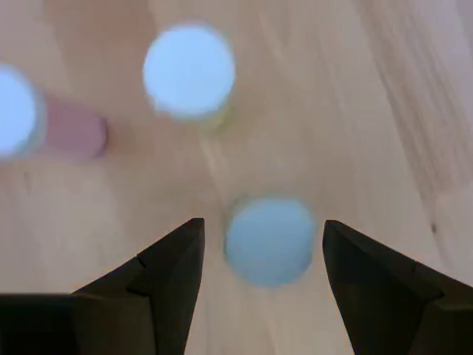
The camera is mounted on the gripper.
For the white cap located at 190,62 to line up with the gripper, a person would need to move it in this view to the right.
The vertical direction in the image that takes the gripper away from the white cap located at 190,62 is down.
